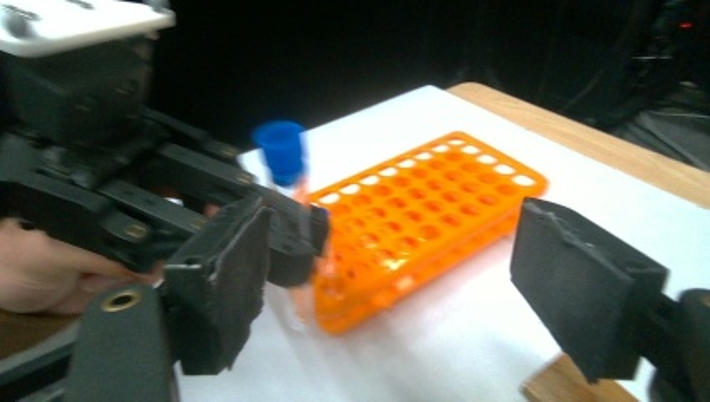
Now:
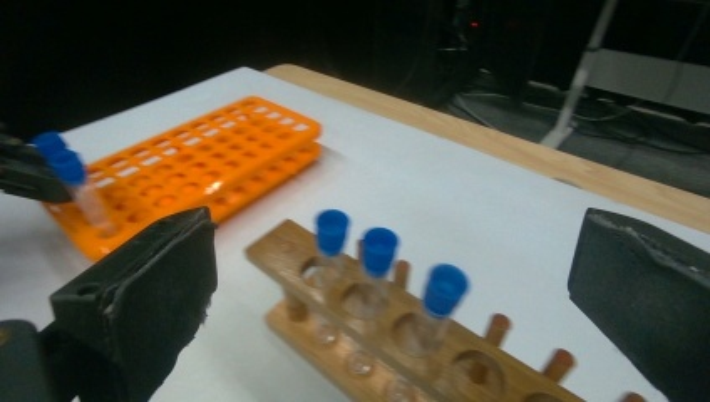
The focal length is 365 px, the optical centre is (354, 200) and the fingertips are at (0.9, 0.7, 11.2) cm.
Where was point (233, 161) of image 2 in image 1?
[450, 216]
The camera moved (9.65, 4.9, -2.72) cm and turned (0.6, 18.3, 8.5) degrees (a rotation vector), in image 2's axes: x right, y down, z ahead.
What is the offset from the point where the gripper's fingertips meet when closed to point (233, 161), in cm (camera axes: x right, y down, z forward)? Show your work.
Match in image 1: (450, 216)
Lens distortion: small
With the camera's turn undone = (450, 216) rotated by (-0.6, -18.3, -8.5) degrees = (333, 214)
Shift in x = 333 − 233 = 100 px
Pixels from centre = 333 − 354 = -21 px
Depth = (focal length × move right − pixels from centre × move ahead) / shift = (365 × 9.65 − (-21) × (-2.72)) / 100 = (3522.25 − 57.12) / 100 = 3465.13 / 100 = 34.7 cm
Right of the camera = (x − centre x) × depth / focal length = (233 − 354) × 34.7 / 365 = -11.5 cm
Down from the camera = (y − centre y) × depth / focal length = (161 − 200) × 34.7 / 365 = -3.7 cm
Offset = (right, down, depth) − fingertips = (-11.5, -3.7, 34.7) − (0.9, 0.7, 11.2) = (-12.4, -4.4, 23.5) cm
Would closing now pinch that exact spot? no
